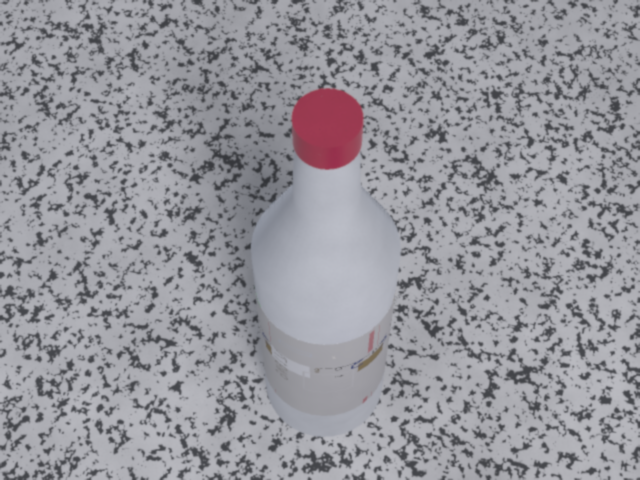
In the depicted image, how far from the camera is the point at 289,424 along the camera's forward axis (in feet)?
2.326

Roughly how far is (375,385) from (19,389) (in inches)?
9.26

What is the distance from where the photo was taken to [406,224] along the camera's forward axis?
30.77 inches

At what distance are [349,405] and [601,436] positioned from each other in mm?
170

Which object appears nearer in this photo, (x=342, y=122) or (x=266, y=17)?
(x=342, y=122)

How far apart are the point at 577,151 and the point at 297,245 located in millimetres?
357

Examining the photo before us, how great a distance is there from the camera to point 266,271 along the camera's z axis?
0.546 meters

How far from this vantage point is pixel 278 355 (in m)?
0.615

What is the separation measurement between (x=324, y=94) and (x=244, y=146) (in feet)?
1.151

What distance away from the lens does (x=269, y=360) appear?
2.104 feet

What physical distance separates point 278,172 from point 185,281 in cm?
10.8

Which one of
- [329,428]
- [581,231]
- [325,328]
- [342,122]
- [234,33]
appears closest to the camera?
[342,122]

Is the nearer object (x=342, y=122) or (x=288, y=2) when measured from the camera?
(x=342, y=122)

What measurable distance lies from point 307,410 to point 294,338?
10.4 cm

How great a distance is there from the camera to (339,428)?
0.697m

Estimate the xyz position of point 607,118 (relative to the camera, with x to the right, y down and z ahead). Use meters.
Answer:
(0.214, -0.090, 0.825)

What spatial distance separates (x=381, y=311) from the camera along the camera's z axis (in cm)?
57.1

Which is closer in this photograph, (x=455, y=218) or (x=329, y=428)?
(x=329, y=428)

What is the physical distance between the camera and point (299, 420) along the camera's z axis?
2.265 ft

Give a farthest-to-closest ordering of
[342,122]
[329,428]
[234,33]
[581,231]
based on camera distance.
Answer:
[234,33], [581,231], [329,428], [342,122]

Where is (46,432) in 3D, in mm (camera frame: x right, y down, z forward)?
(-175, 123, 709)

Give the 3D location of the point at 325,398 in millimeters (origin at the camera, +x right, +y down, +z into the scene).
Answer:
(3, 92, 646)

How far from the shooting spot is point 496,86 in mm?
839
